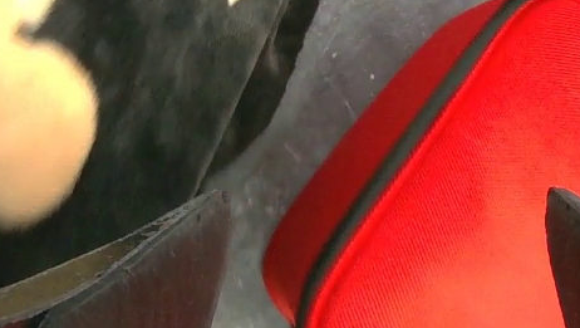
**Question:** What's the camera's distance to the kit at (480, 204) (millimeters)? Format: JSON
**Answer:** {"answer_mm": 226}

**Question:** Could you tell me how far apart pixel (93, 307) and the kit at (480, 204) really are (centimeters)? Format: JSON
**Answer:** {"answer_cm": 17.6}

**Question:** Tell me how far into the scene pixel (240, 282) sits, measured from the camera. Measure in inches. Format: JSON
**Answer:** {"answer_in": 12.0}

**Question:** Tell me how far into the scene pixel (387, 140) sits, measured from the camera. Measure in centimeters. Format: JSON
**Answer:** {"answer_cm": 23.9}

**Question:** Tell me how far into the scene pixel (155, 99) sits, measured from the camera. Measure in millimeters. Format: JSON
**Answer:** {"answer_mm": 194}

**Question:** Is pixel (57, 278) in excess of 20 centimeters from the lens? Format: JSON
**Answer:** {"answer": false}

